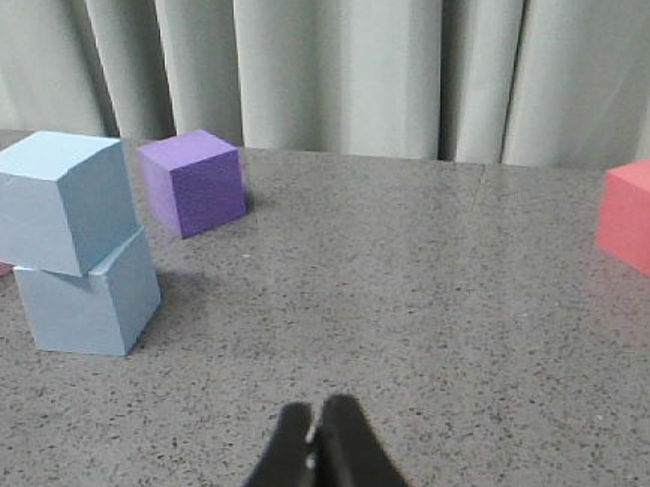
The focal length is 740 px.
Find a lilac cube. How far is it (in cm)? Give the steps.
Pixel: (189, 170)
Opposite edges: (146, 196), (240, 170)
Size in pixels = √((240 - 146)² + (196 - 170)²) = 98 px
Real size ≈ 8.0 cm
Depth = focal length · real size / size in pixels = 740 · 8.0 / 98 = 60.4 cm
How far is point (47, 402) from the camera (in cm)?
42.5
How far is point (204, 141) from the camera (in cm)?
59.3
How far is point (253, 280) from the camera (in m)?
0.523
